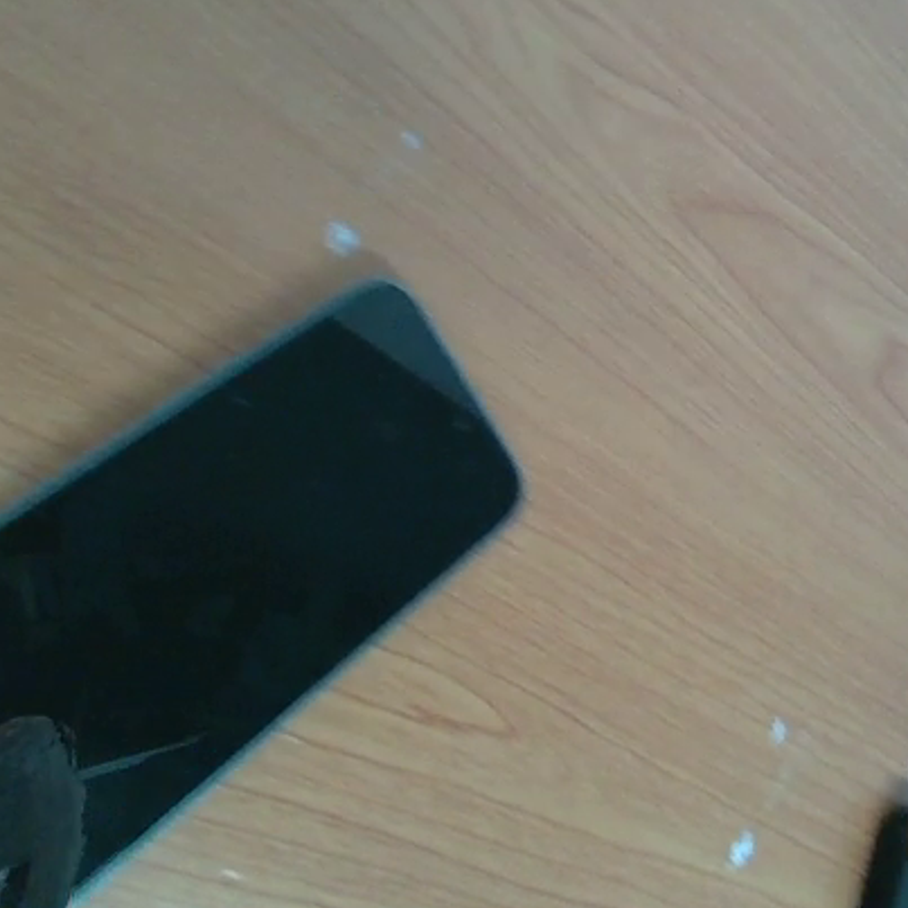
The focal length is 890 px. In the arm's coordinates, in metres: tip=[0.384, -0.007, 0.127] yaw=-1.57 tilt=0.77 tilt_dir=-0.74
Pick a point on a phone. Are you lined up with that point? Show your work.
Phone: at (163, 602)
Spot straight below the gripper: (212, 659)
Offset right in the image ≈ -0.010 m
Offset up in the image ≈ 0.012 m
Image right, in the arm's axes = (cos(yaw), sin(yaw)) = (cos(-1.57), sin(-1.57)) = (0.001, -1.000)
Image up, in the arm's axes = (-sin(yaw), cos(yaw)) = (1.000, 0.001)
Move = offset right · image right + offset up · image up = -0.010 · (0.001, -1.000) + 0.012 · (1.000, 0.001) = (0.012, 0.010) m
New position = tip + move = (0.384, -0.007) + (0.012, 0.010) = (0.396, 0.003) m
Length of the move = √(0.012² + 0.010²) = 0.016 m
Lined up (within 0.02 m)? 0.016 < 0.02, so yes
